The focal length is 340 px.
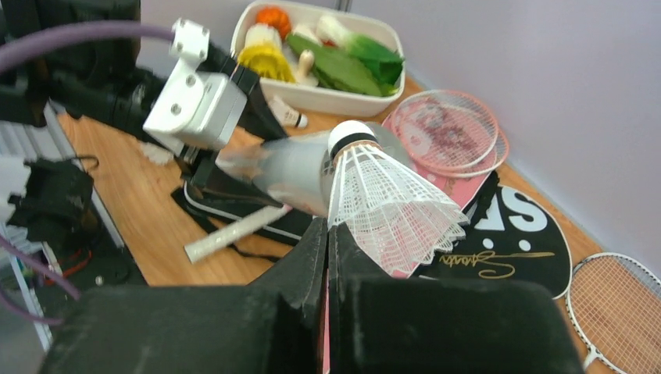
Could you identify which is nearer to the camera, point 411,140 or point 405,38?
point 411,140

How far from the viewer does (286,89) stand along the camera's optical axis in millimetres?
631

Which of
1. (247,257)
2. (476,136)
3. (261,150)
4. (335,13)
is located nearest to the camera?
(261,150)

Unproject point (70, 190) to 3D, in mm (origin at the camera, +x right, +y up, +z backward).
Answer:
(-312, -4, -396)

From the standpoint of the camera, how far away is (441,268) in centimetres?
56.3

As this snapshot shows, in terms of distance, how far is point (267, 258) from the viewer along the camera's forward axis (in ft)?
1.724

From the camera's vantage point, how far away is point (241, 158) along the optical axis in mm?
349

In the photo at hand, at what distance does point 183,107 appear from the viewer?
7.58 inches

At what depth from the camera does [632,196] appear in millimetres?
606

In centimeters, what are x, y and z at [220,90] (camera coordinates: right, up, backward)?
(-6.4, 5.7, -19.5)

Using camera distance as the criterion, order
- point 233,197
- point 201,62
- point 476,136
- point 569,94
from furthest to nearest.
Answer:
point 476,136 → point 569,94 → point 233,197 → point 201,62

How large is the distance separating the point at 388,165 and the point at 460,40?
0.692 m

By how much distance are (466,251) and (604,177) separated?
0.309 m

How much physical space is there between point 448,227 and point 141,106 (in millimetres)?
238

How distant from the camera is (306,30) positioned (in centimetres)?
77.2

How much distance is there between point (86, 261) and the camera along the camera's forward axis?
46.6cm

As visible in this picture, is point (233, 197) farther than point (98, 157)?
No

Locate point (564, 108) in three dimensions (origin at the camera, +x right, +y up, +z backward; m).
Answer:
(0.439, 0.148, -0.625)

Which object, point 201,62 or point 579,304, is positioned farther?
point 579,304

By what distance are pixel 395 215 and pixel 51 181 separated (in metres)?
0.430

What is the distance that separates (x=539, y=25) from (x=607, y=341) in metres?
0.556

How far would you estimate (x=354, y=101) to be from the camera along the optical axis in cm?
65.9

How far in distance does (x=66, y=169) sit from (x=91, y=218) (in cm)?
9.1
